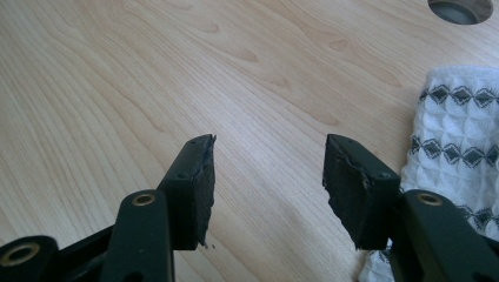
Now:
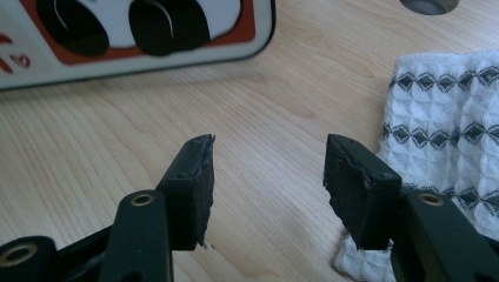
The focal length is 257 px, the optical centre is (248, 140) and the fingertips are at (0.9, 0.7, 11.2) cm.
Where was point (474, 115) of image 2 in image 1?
out of view
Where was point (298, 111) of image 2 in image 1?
[322, 118]
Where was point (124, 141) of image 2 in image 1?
[142, 140]
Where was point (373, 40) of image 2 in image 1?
[402, 48]
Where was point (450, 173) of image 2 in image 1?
[485, 193]
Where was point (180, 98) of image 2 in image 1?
[201, 98]
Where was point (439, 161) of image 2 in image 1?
[472, 179]
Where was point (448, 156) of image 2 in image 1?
[484, 175]
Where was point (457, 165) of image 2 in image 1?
[494, 185]
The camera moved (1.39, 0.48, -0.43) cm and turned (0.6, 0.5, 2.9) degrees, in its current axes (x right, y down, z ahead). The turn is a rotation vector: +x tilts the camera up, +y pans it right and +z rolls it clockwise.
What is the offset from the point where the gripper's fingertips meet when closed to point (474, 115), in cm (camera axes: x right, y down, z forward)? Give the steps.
In image 1: out of view, so can't triangulate
Depth ≈ 13.4 cm
Right of the camera = (x − centre x) × depth ÷ focal length = (474 − 248) × 13.4 ÷ 257 = 11.8 cm
Down from the camera = (y − centre y) × depth ÷ focal length = (115 − 140) × 13.4 ÷ 257 = -1.3 cm
From the fingertips = (right, down, depth) − fingertips = (11.8, -1.3, 13.4) − (0.9, 0.7, 11.2) = (10.9, -2.0, 2.2) cm
If I closed now, would that point be between the fingertips? no
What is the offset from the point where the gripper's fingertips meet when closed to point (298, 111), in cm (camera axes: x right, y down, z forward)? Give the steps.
In image 1: (322, 118)
Lens distortion: small
With the camera's turn undone = (322, 118) rotated by (-0.6, -0.5, -2.9) degrees = (318, 117)
Parallax in x = 318 − 298 = 20 px
Pixels from centre = 318 − 248 = 70 px
Depth = (focal length × move right − pixels from centre × move ahead) ÷ parallax = (257 × 1.39 − 70 × (-0.43)) ÷ 20 = (357.23 − (-30.1)) ÷ 20 = 387.33 ÷ 20 = 19.4 cm
Right of the camera = (x − centre x) × depth ÷ focal length = (298 − 248) × 19.4 ÷ 257 = 3.8 cm
Down from the camera = (y − centre y) × depth ÷ focal length = (111 − 140) × 19.4 ÷ 257 = -2.2 cm
From the fingertips = (right, down, depth) − fingertips = (3.8, -2.2, 19.4) − (0.9, 0.7, 11.2) = (2.9, -2.9, 8.2) cm
If I closed now, would that point be between the fingertips? no
